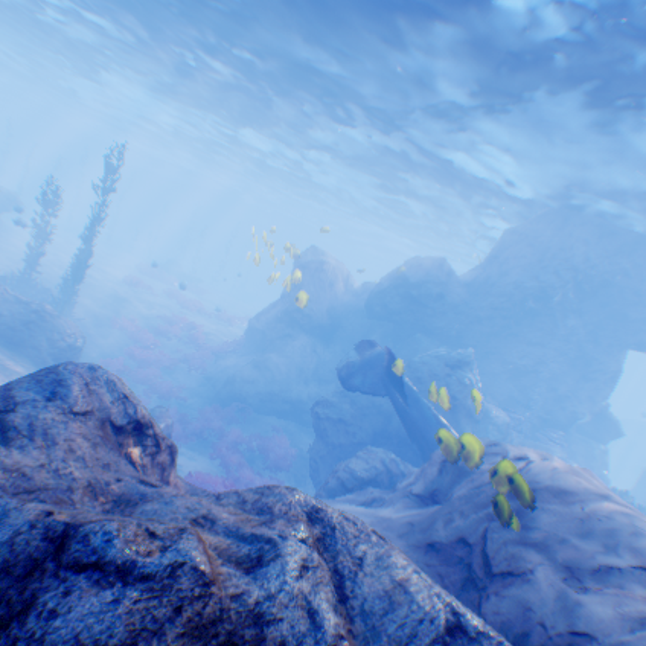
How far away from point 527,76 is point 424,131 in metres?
7.23

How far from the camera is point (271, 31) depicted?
17855mm

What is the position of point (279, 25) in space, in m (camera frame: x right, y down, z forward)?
(-1.51, -9.88, 17.20)

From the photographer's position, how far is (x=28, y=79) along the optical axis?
50926 millimetres

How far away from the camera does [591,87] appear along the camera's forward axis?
13.6 metres

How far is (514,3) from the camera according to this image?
38.5 feet

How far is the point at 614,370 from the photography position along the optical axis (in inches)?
944

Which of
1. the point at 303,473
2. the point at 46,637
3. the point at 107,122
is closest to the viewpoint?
the point at 46,637

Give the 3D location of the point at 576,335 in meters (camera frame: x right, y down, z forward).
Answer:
(12.15, 0.75, 24.13)

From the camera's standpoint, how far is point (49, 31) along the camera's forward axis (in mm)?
29472

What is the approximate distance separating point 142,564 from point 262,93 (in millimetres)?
25746

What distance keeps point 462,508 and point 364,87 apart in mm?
16983

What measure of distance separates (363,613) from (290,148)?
110 feet

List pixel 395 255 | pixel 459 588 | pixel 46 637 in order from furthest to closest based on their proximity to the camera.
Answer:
pixel 395 255
pixel 459 588
pixel 46 637

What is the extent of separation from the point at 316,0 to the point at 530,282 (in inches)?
573

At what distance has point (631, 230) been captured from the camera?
2287 cm

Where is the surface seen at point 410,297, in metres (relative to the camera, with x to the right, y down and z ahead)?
(3.99, -1.05, 22.96)

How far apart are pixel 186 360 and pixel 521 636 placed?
2193 cm

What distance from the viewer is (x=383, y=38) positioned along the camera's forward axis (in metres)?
15.4

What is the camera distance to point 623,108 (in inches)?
551

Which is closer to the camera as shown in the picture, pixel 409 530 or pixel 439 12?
pixel 409 530

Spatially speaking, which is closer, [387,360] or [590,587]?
[590,587]

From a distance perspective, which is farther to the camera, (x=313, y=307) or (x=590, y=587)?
(x=313, y=307)
